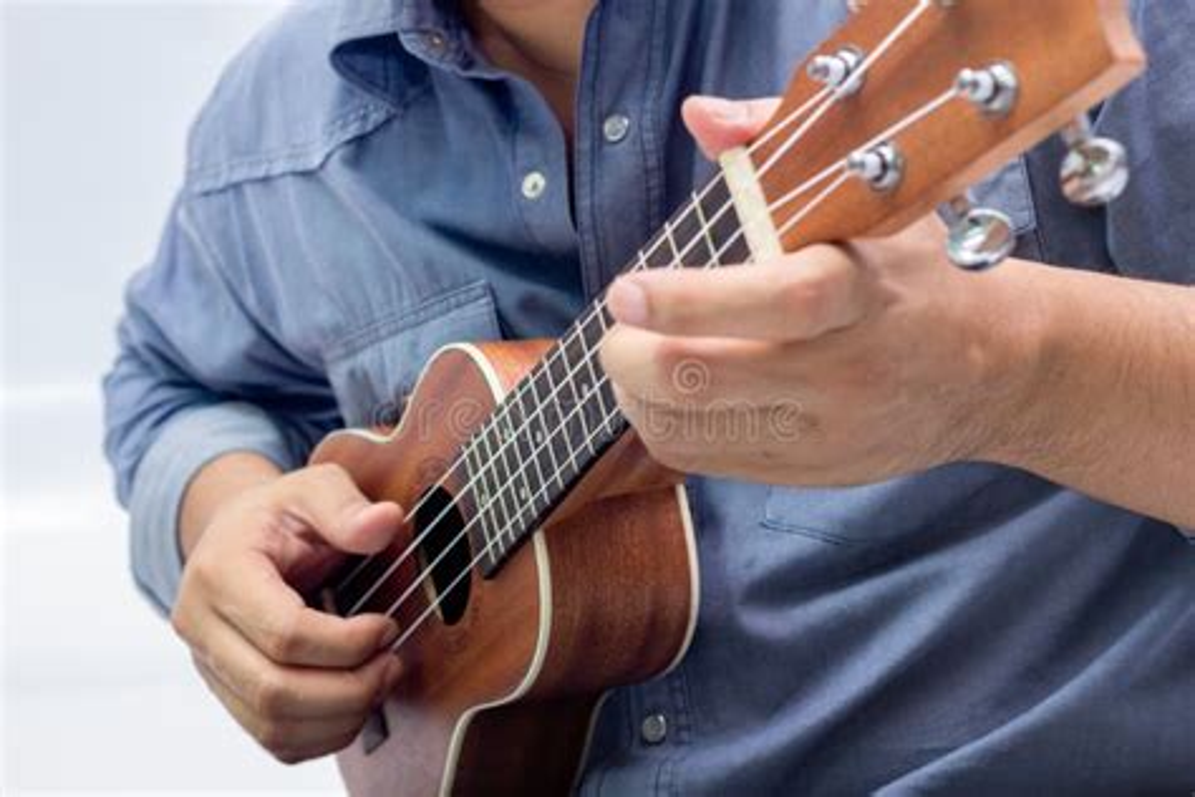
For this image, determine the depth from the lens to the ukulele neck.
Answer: About 1.30 metres from the camera.
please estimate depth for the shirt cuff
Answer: I'd say 1.76 metres.
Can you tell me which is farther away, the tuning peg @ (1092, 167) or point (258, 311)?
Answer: That's point (258, 311).
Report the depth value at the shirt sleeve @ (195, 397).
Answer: Its depth is about 1.82 metres.
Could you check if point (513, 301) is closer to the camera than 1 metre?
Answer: No
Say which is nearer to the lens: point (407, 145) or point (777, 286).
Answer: Point (777, 286) is nearer.
